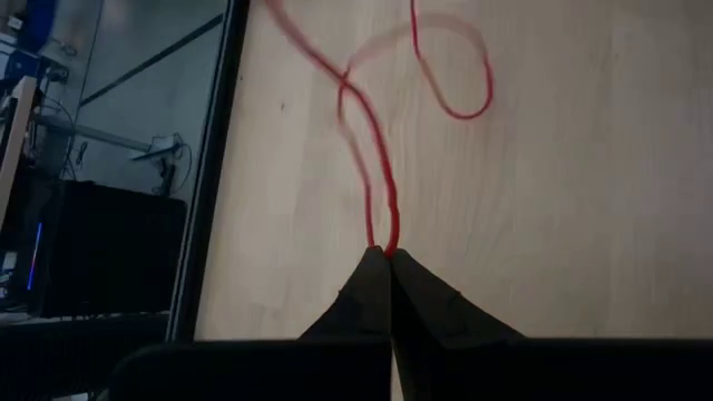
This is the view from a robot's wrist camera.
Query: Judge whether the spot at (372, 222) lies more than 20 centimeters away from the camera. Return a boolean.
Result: true
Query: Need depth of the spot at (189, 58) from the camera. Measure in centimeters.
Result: about 237.5 centimeters
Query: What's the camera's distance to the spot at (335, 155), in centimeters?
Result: about 28.5 centimeters
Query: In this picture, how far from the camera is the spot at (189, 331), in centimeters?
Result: about 35.7 centimeters
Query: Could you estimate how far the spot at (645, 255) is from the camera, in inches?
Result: about 6.1 inches
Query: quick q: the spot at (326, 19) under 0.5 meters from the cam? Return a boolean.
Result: true
